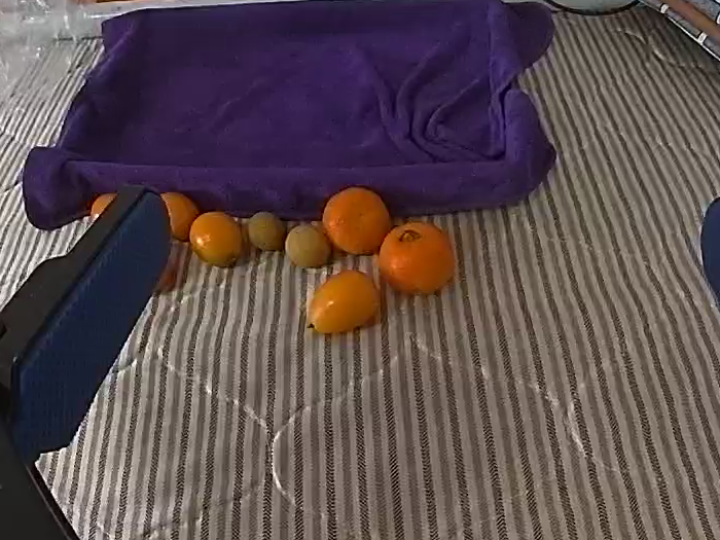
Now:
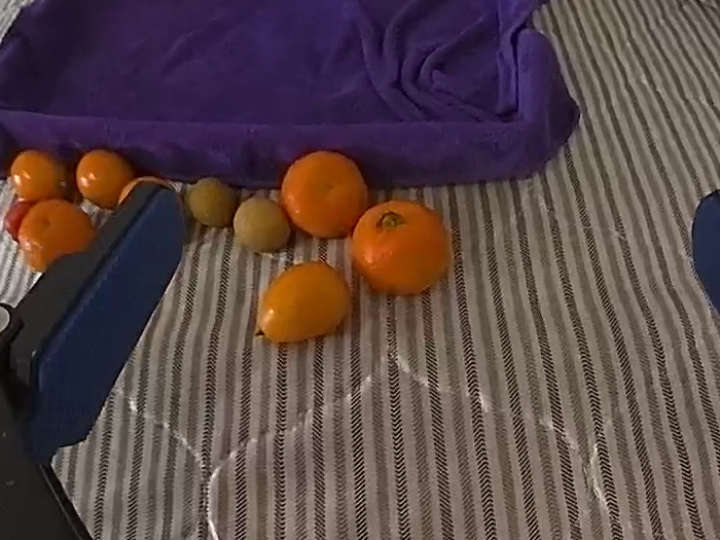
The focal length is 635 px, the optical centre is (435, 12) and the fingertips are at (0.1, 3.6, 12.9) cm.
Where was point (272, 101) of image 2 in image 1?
[309, 151]
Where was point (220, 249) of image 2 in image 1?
[274, 266]
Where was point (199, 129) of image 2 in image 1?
[254, 173]
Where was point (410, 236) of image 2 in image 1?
[424, 248]
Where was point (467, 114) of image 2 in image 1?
[466, 157]
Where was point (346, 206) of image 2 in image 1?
[374, 229]
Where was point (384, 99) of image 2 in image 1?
[399, 148]
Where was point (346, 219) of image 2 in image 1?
[374, 239]
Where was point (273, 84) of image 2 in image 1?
[308, 139]
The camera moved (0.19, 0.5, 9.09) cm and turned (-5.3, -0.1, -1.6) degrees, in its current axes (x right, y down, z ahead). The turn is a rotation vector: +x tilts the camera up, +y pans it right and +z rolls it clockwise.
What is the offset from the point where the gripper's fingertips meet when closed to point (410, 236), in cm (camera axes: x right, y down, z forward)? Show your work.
Same point in image 1: (424, 248)
Lens distortion: too large to triangulate
Depth ≈ 25.5 cm
Right of the camera ≈ -1.0 cm
Down from the camera ≈ 9.4 cm
Offset = (right, down, depth) − fingertips = (-1.0, 9.4, 25.5) − (0.1, 3.6, 12.9) = (-1.1, 5.8, 12.6) cm
If I closed now, would that point be between the fingertips? no
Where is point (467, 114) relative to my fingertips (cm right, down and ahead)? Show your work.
Same point in image 1: (466, 157)
Lens distortion: too large to triangulate
Depth ≈ 33.6 cm
Right of the camera = (x − centre x) × depth ÷ focal length = (467 − 435) × 33.6 ÷ 635 = 1.7 cm
Down from the camera = (y − centre y) × depth ÷ focal length = (114 − 12) × 33.6 ÷ 635 = 5.4 cm
Offset = (right, down, depth) − fingertips = (1.7, 5.4, 33.6) − (0.1, 3.6, 12.9) = (1.6, 1.8, 20.7) cm
If I closed now, would that point be between the fingertips? no
